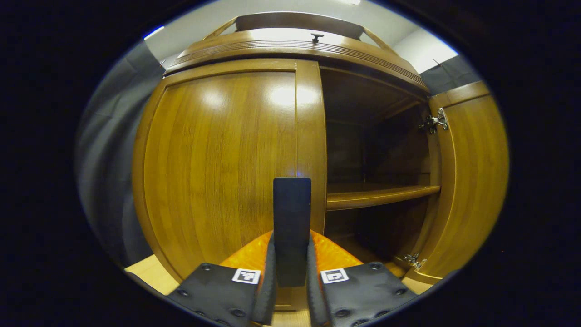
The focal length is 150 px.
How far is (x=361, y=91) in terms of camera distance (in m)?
0.24

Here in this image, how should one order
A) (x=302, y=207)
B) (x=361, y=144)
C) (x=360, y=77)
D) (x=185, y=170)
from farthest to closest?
(x=361, y=144) → (x=360, y=77) → (x=185, y=170) → (x=302, y=207)

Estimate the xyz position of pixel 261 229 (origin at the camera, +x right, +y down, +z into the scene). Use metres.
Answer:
(-0.031, 0.082, 0.148)

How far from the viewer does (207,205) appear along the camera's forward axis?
0.468 ft

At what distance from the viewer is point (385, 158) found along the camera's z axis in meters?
0.39

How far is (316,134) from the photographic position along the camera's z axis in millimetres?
159

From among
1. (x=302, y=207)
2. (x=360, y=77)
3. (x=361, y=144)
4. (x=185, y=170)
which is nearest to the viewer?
(x=302, y=207)

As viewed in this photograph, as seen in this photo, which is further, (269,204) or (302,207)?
(269,204)

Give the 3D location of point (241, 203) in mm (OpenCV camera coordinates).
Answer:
(-51, 48, 147)

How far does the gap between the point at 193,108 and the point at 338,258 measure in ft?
0.78

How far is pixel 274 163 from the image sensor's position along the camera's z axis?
0.15 m

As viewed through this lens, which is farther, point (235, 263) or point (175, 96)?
point (175, 96)

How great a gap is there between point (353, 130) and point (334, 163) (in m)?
0.17

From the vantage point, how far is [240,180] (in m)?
0.15

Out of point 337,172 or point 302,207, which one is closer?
point 302,207

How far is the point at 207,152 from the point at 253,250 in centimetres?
12.4

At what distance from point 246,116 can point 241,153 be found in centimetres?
5.0

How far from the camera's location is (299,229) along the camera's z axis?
0.363 feet

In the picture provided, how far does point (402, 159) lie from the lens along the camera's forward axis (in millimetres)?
307

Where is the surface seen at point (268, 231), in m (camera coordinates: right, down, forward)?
(-0.023, 0.086, 0.148)

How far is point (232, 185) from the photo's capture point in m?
0.15

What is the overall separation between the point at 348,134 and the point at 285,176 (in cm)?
43.8
